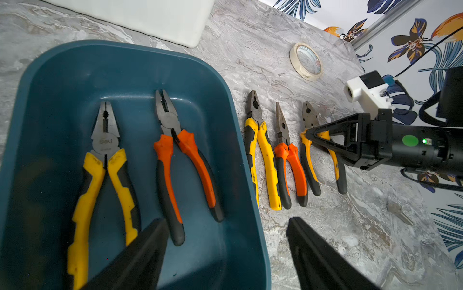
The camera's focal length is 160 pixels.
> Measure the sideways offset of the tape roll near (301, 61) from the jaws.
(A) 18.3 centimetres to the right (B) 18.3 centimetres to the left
A
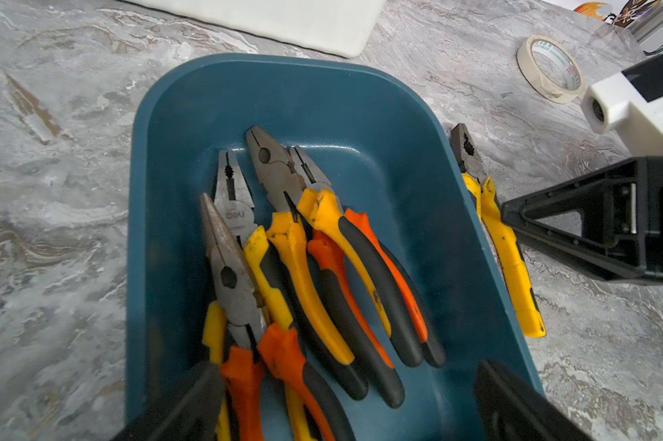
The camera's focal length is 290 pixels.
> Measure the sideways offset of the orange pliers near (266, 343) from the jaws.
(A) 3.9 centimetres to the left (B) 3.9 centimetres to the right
A
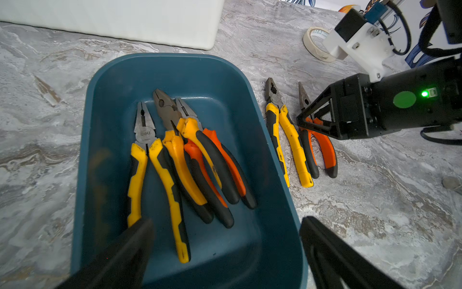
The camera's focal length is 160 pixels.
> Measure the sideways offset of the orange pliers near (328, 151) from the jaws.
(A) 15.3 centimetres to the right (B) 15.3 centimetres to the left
A
